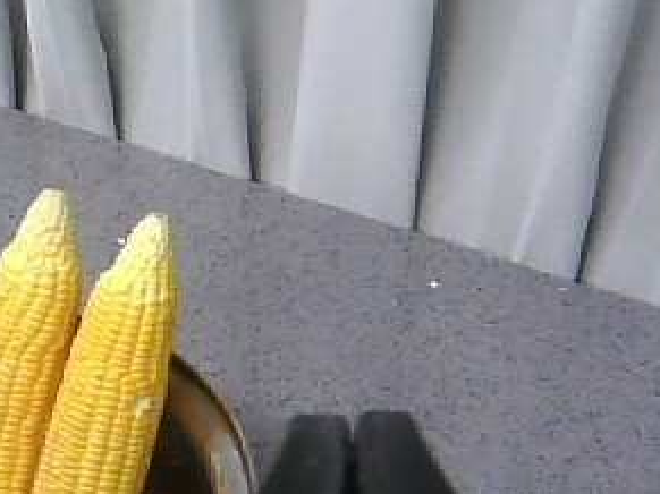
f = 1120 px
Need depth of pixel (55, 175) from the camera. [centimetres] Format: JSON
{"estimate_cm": 85}
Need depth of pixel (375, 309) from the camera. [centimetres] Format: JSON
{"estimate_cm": 76}
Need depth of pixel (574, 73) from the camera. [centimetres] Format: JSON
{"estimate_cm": 68}
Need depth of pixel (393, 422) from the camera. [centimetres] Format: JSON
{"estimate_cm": 11}
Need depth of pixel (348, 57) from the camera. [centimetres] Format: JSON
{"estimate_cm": 74}
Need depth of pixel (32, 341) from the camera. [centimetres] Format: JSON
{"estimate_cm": 50}
